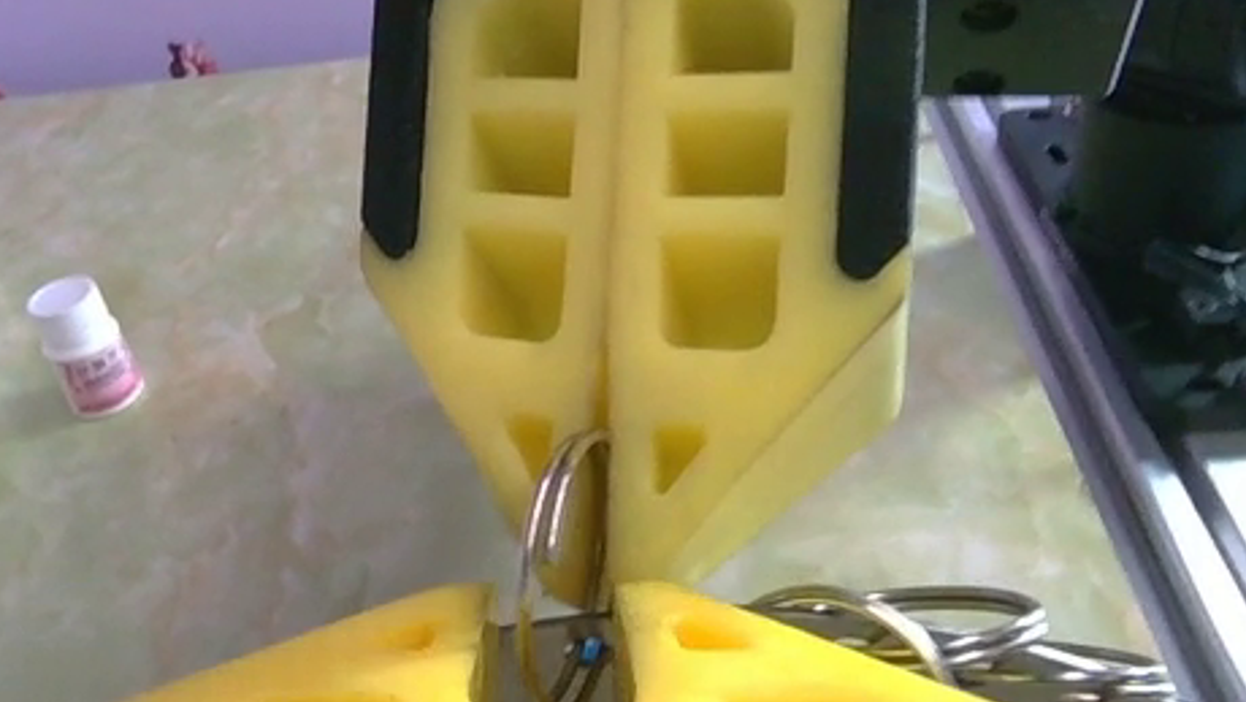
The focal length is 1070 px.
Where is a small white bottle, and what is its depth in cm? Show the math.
Location: (98, 372)
Opposite edges: (52, 281), (117, 410)
Apparent size = √((117 − 52)² + (410 − 281)²) = 144 px
Actual size ≈ 5.6 cm
Distance from the camera = focal length × actual size / apparent size = 1070 × 5.6 / 144 = 41.6 cm
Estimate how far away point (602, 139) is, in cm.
9.7
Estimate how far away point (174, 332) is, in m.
0.46
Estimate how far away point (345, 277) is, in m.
0.47
